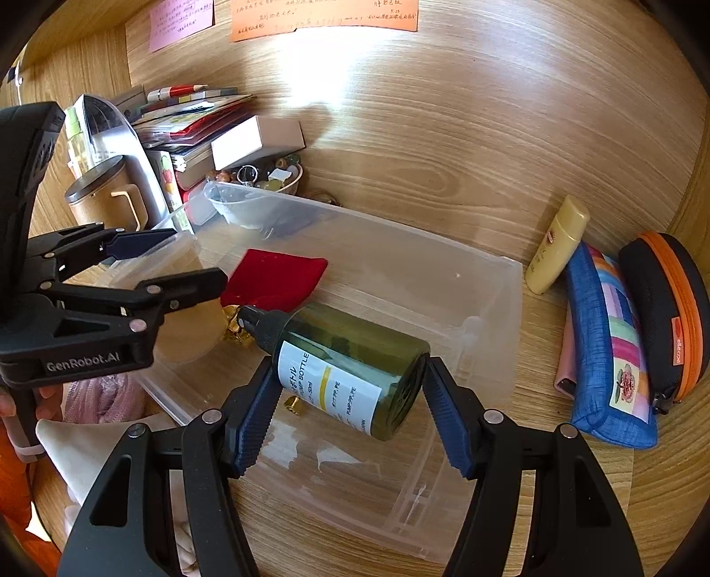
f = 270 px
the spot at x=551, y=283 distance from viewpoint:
22 cm
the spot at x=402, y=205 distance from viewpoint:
28 cm
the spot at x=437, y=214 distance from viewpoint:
27 cm
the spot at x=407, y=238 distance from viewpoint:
17 cm
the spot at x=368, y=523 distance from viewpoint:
12 cm
